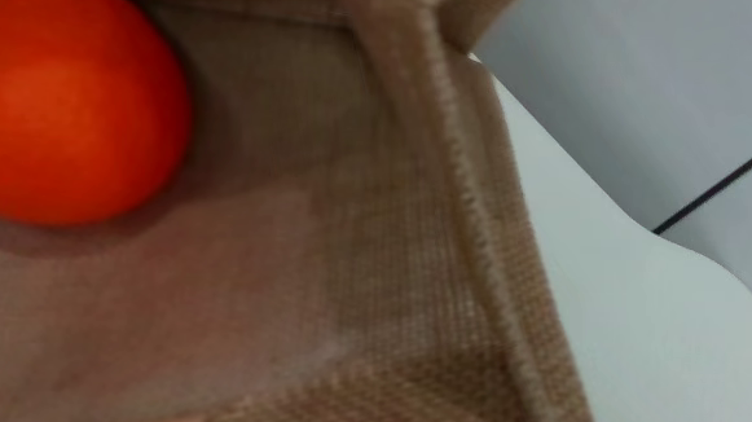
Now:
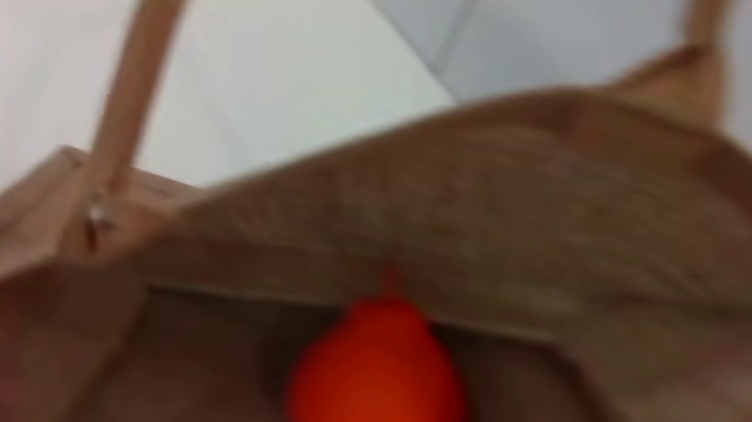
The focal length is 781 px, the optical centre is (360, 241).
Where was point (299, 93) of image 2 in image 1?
out of view
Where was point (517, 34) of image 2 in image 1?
out of view
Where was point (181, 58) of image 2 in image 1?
out of view
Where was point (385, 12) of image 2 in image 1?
out of view
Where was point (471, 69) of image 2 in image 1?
out of view
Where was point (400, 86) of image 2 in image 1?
out of view
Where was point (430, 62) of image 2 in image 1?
out of view
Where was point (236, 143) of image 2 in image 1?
out of view
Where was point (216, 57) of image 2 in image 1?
out of view
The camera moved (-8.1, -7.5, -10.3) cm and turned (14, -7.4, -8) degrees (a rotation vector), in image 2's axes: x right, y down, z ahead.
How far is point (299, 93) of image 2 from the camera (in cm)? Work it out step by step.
Same point in image 1: out of view, so can't triangulate
Depth ~ 54.4 cm
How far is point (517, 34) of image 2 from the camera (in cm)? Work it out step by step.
Same point in image 1: out of view, so can't triangulate
Depth ~ 55.0 cm
